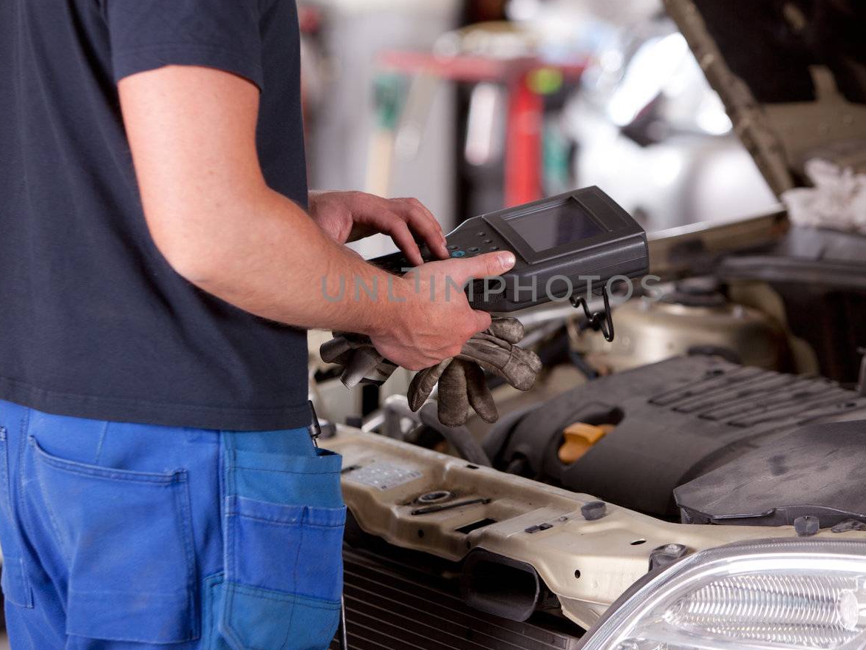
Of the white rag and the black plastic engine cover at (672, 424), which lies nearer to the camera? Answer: The black plastic engine cover.
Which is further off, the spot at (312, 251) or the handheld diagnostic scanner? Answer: The handheld diagnostic scanner.
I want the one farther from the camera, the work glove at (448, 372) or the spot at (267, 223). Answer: The work glove at (448, 372).
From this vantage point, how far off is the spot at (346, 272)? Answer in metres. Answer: ~1.63 m.
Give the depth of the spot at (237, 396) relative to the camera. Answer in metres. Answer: ~1.65 m.
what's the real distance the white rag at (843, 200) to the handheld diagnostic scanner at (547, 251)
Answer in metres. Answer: ~0.92 m.
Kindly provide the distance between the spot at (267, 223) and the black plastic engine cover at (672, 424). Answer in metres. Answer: ~0.67 m.
